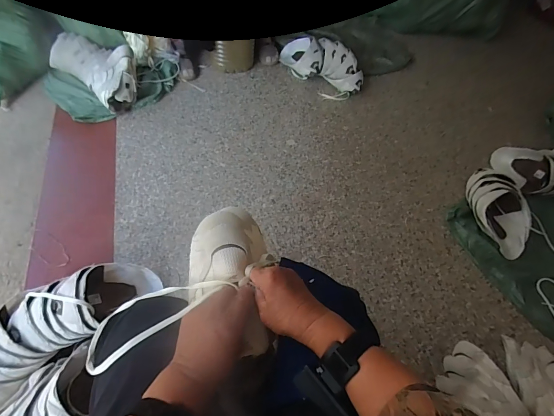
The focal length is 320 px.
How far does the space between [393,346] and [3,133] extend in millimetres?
1526

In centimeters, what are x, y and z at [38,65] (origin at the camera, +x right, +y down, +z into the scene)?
(-100.0, -59.7, 135.7)

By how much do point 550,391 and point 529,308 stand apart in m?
0.31

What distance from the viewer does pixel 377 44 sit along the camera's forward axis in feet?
5.70

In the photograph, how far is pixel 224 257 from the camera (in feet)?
1.47

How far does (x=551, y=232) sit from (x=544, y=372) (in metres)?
0.64

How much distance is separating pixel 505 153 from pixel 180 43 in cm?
144.2

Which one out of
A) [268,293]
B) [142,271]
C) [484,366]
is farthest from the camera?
[142,271]

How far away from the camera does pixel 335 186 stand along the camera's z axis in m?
1.16

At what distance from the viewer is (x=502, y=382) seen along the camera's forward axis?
0.70m

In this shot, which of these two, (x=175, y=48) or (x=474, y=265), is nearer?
(x=474, y=265)

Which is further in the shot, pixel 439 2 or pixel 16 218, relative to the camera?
pixel 439 2

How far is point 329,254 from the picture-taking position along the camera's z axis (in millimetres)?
996

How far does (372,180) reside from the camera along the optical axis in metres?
1.20

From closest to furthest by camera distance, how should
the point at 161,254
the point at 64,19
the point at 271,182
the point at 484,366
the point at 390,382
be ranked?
the point at 390,382, the point at 484,366, the point at 161,254, the point at 271,182, the point at 64,19

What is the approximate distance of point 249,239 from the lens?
48.5cm

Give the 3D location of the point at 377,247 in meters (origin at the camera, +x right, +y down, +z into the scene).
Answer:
(0.318, 0.125, 1.027)

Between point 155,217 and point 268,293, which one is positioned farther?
point 155,217

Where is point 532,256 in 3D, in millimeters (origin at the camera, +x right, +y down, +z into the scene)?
(818, 153, 1033)

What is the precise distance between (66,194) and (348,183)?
0.94 meters

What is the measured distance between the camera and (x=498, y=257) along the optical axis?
1.04 metres

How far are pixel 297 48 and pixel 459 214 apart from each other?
1.05m

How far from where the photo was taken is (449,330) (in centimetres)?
90.1
